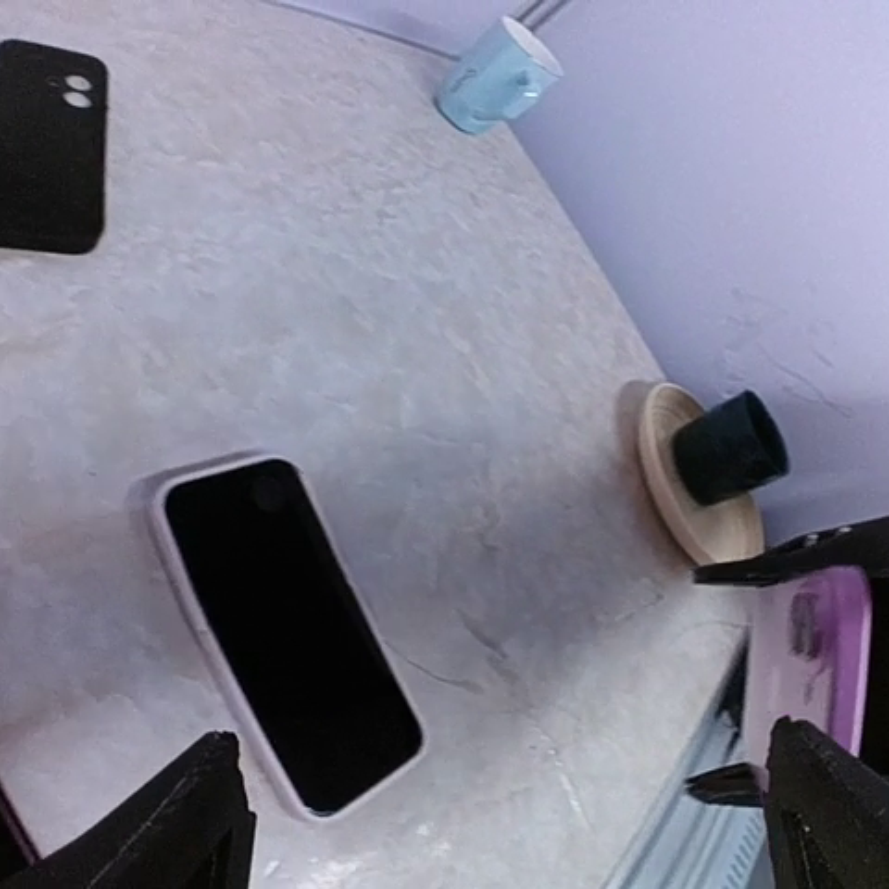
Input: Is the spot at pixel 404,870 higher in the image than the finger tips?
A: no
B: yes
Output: A
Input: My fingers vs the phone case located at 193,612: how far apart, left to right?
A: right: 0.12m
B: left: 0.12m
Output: B
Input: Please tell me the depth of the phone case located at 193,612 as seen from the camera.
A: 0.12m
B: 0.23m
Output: B
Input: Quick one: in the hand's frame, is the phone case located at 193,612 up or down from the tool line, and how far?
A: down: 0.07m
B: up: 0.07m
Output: A
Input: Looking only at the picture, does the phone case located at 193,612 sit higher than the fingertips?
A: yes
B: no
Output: A
